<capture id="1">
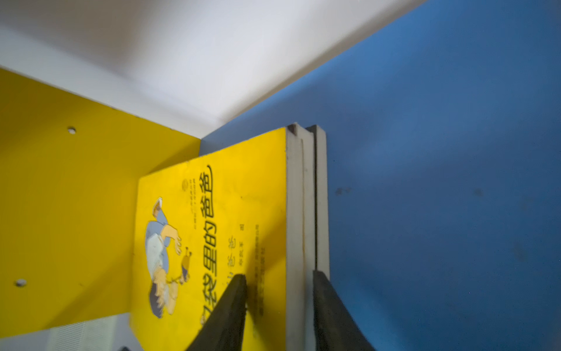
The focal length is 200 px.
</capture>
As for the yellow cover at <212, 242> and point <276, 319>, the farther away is the yellow cover at <212, 242>.
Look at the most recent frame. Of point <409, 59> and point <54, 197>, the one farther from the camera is point <54, 197>.
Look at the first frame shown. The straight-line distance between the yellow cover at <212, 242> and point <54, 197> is 181 mm.
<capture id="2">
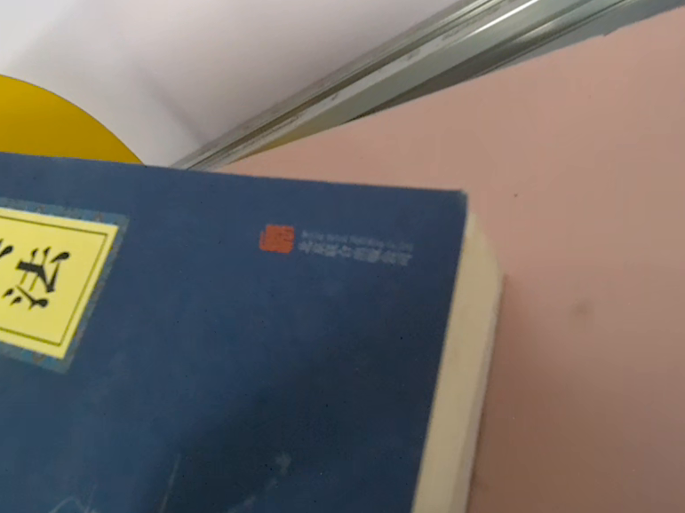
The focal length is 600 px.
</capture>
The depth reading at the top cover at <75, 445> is 110 mm.
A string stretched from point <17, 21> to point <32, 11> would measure 11 mm.
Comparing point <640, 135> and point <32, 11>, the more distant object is point <32, 11>.
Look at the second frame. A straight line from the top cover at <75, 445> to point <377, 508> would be 59 mm long.
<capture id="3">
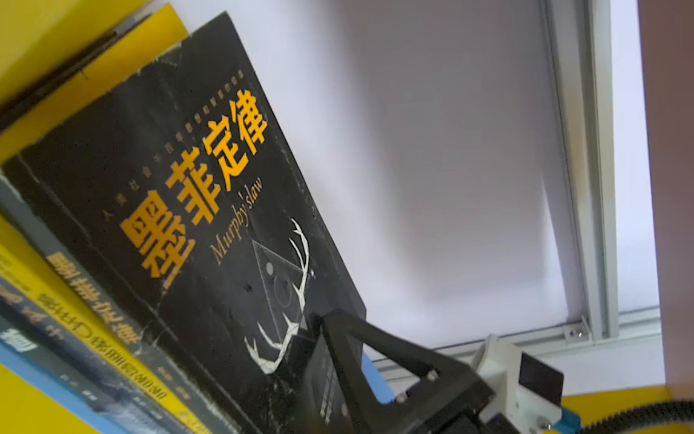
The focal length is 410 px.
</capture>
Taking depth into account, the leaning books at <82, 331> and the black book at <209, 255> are 53 mm apart.
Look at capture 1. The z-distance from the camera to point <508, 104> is 80 mm.
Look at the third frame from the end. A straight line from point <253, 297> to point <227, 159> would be 67 mm long.
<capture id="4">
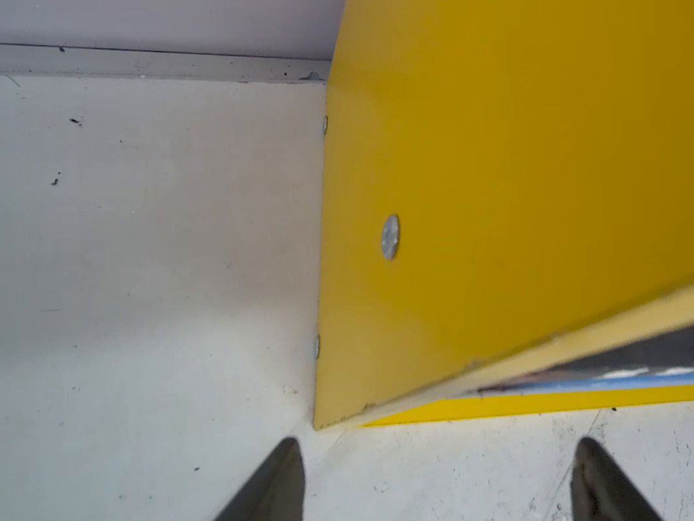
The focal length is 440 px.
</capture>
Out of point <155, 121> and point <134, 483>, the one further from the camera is point <155, 121>.
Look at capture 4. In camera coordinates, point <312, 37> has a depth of 313 mm.
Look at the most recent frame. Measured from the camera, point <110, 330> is 232 mm away.
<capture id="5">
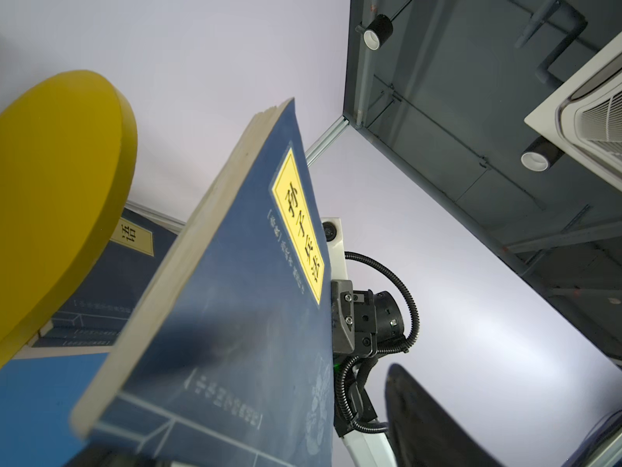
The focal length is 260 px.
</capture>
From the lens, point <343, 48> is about 597 mm away.
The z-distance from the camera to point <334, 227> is 314 mm.
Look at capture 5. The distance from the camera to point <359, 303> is 295 mm.
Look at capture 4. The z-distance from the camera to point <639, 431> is 258 mm.
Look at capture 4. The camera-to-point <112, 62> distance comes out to 294 mm.
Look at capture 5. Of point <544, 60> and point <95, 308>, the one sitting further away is point <544, 60>.
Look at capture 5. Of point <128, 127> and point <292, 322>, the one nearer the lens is point <292, 322>.
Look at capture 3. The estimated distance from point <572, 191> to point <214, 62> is 354 mm.
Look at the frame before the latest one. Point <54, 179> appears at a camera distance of 250 mm.
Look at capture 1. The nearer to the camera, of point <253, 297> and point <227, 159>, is point <253, 297>.
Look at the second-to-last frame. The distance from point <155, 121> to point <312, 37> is 117 mm.
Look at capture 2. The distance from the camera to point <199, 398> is 104 mm.
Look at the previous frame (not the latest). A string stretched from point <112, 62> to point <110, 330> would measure 157 mm.
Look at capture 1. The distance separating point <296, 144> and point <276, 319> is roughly 70 mm.
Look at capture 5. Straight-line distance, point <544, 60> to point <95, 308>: 2317 mm.
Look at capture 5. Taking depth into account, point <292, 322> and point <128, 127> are 153 mm apart.
